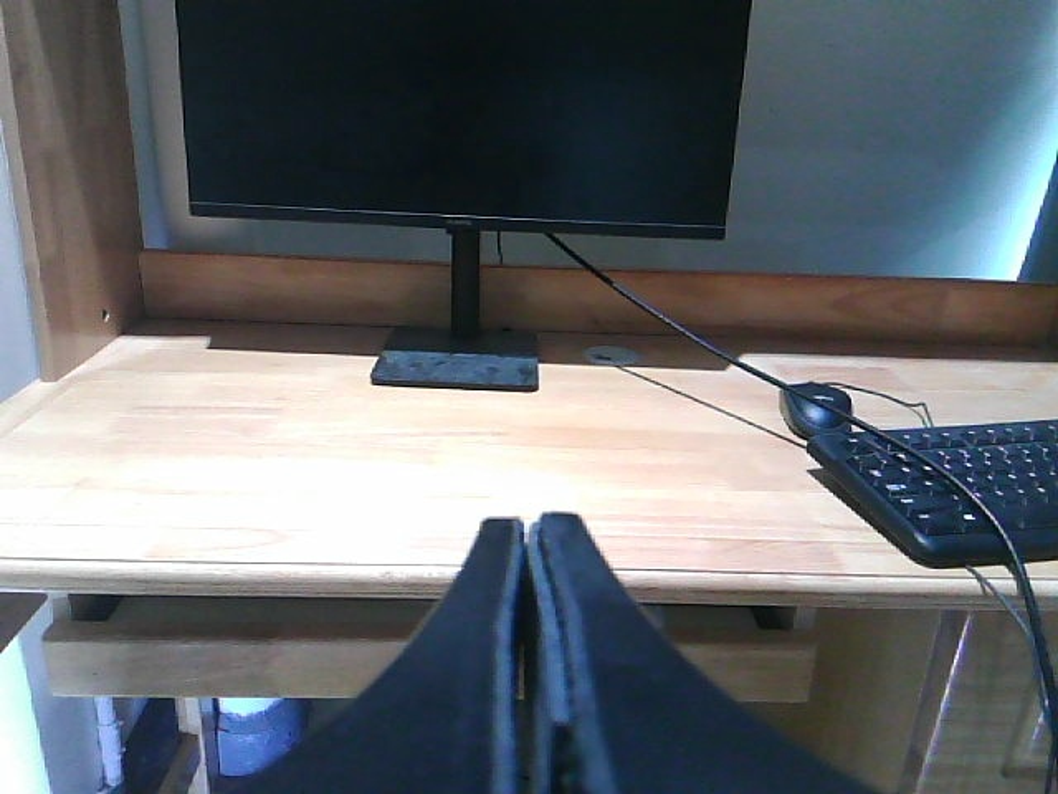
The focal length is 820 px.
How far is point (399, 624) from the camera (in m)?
0.561
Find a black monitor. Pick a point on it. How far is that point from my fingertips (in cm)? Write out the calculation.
Where the fingertips would meet: at (533, 573), depth ~ 12.0 cm
Black monitor: at (463, 108), depth ~ 78.1 cm
Ahead = object depth - fingertip depth = 78.1 - 12.0 = 66.1 cm
Right of the fingertips ~ -6.6 cm
Down from the fingertips ~ -27.9 cm
Total distance = sqrt(ahead**2 + right**2 + down**2) = sqrt(66.1**2 + (-6.6)**2 + (-27.9)**2) = 72.0 cm
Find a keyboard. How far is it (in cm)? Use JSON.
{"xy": [923, 495], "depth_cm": 59.8}
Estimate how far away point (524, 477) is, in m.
0.655
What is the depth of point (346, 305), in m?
1.003
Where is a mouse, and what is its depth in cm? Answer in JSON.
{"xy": [814, 412], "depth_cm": 75.2}
